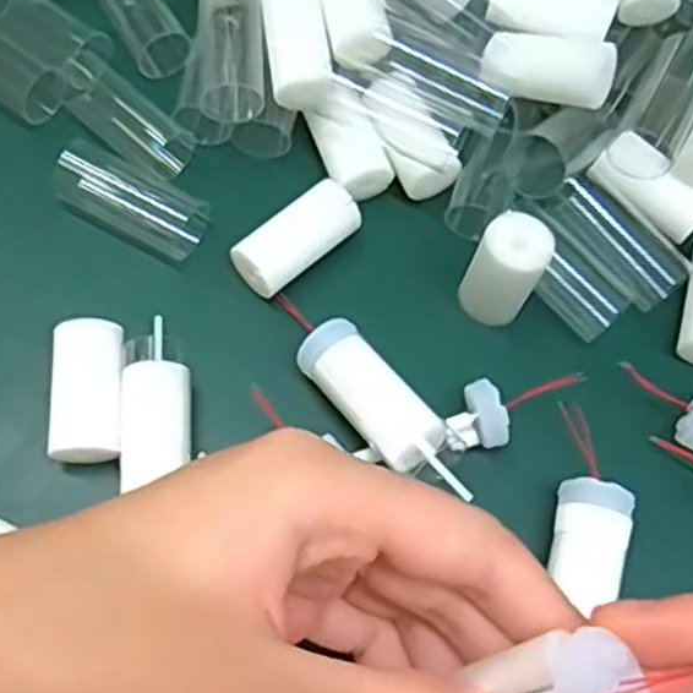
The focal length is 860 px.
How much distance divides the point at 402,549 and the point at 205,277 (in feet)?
0.491

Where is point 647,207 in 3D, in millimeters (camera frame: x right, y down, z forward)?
(100, -46, 295)

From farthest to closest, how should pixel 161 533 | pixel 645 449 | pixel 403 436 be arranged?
pixel 645 449 > pixel 403 436 > pixel 161 533

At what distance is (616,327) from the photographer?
0.953 feet

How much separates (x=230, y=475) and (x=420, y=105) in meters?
0.179

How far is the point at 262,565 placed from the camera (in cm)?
15.6

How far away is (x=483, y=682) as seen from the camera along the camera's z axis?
16.3cm

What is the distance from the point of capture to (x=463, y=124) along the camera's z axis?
29.8 cm

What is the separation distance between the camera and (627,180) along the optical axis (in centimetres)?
29.4

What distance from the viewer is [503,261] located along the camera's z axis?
0.257 meters

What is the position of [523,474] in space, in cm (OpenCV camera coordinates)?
(5.4, 3.9, 26.5)

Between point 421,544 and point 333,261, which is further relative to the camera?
point 333,261

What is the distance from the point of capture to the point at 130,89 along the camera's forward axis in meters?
0.319

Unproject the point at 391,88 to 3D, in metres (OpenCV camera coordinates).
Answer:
(0.015, -0.088, 0.300)

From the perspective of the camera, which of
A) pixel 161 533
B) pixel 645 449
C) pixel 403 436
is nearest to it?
pixel 161 533

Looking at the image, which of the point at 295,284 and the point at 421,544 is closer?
the point at 421,544

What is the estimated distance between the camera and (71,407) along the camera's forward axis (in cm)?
25.1

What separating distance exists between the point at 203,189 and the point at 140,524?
16.6 centimetres

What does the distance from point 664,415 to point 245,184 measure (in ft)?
0.521

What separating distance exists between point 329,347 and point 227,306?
0.047 m

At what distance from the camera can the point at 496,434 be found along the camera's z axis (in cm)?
26.3

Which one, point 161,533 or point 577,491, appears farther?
point 577,491
